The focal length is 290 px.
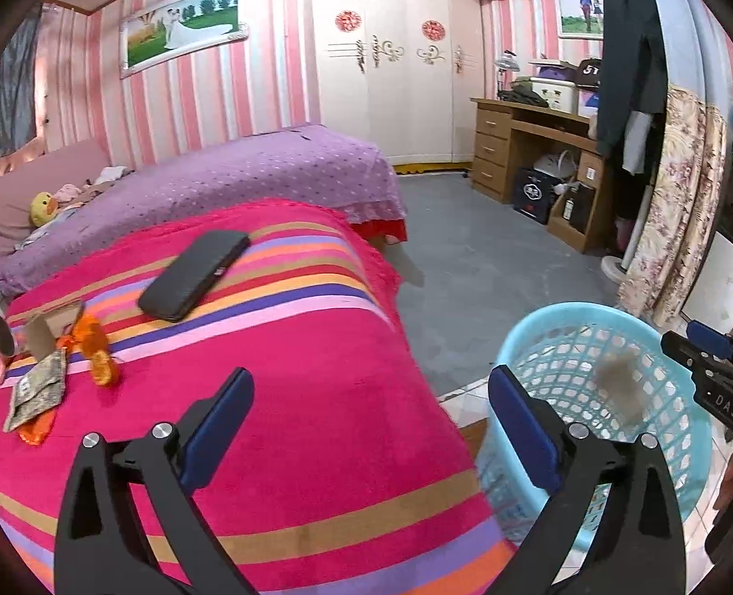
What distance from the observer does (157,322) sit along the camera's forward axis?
0.798 feet

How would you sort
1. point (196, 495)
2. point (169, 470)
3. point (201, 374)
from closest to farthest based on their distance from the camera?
point (169, 470), point (196, 495), point (201, 374)

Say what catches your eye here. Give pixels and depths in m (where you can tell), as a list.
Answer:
- basket (560, 319): 0.248 m
- black wallet-like case (194, 277): 0.276 m
- scrap (619, 386)
- purple-covered bed (275, 172): 0.880 m
- crumpled paper (38, 390)
- pink striped blanket (299, 438): 0.158 m

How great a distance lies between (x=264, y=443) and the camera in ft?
0.506

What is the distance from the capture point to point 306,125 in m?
2.033

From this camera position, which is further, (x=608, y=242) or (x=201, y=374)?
(x=608, y=242)

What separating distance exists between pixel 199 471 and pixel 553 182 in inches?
78.00

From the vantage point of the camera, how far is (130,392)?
0.175m

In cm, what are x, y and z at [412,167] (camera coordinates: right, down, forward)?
(41.4, -115.9, 241.9)

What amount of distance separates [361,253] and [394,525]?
1.200 ft

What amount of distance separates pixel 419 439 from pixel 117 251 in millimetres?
492

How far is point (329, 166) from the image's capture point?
0.917 metres

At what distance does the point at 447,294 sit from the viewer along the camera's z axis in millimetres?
1089

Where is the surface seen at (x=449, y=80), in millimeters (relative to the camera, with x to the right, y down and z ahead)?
(734, -1920, 1999)

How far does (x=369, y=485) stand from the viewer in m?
0.134

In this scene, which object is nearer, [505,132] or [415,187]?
[505,132]

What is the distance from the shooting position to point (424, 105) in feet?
6.887

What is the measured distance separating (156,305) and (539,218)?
195.3 cm
